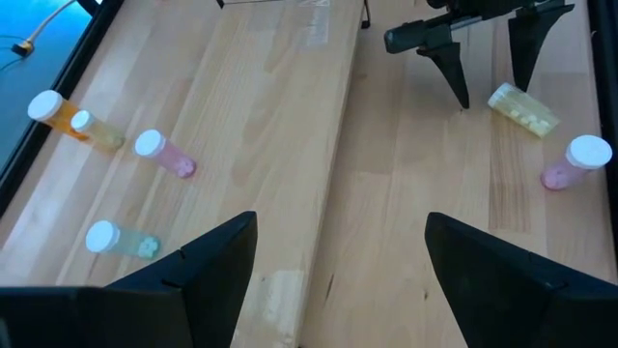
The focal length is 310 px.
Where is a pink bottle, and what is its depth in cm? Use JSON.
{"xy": [155, 148], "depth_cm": 28.3}
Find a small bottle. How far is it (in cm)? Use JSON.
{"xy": [589, 150], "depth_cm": 23.8}
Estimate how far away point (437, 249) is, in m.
0.098
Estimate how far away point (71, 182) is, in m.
0.435
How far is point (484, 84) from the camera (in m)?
0.346
